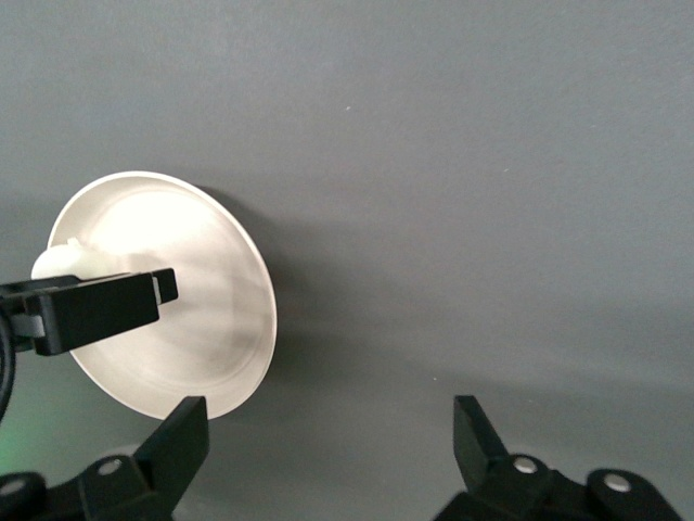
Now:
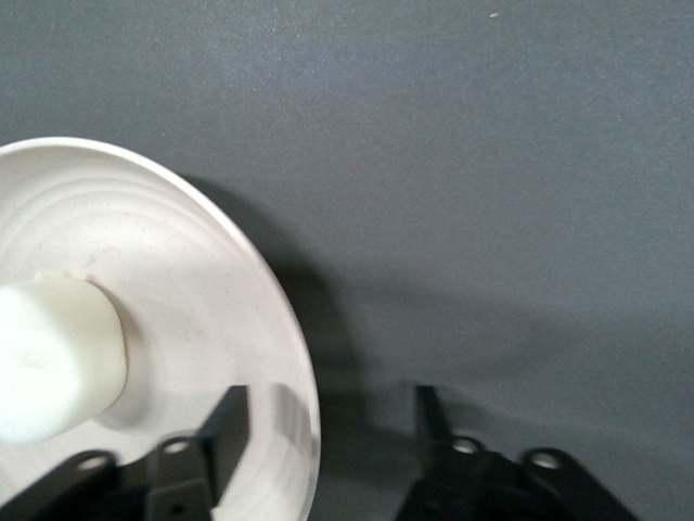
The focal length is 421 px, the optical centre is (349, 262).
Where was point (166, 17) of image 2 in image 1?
[182, 99]
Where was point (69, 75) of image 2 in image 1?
[128, 129]
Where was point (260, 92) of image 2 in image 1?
[235, 139]
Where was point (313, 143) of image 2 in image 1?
[264, 165]
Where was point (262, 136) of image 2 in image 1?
[237, 162]
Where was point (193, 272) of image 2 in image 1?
[205, 235]
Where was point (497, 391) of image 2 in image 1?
[363, 288]
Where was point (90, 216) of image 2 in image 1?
[147, 207]
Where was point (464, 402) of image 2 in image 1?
[348, 295]
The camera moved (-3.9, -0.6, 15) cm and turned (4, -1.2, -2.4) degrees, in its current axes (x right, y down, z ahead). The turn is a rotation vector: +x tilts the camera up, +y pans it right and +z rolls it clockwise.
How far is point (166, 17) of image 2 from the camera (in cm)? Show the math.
Match in image 1: (182, 99)
Lens distortion: small
Without the rotation = (182, 99) rotated by (-4, 1.2, 2.4) degrees = (202, 127)
Shift in y = 127 - 17 = 110 px
Pixels from centre = 127 - 262 = -135 px
Depth = (focal length * move down - pixels from centre * move ahead) / shift = (421 * (-0.6) - (-135) * 15) / 110 = (-252.6 - (-2025)) / 110 = 1772.4 / 110 = 16.1 cm
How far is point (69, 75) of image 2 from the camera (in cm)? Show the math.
Match in image 1: (128, 129)
Lens distortion: small
Without the rotation = (128, 129) rotated by (-4, 1.2, 2.4) degrees = (148, 153)
Shift in x = 148 - 69 = 79 px
Pixels from centre = 148 - 349 = -201 px
Depth = (focal length * move right - pixels from centre * move ahead) / shift = (421 * (-3.9) - (-201) * 15) / 79 = (-1641.9 - (-3015)) / 79 = 1373.1 / 79 = 17.4 cm
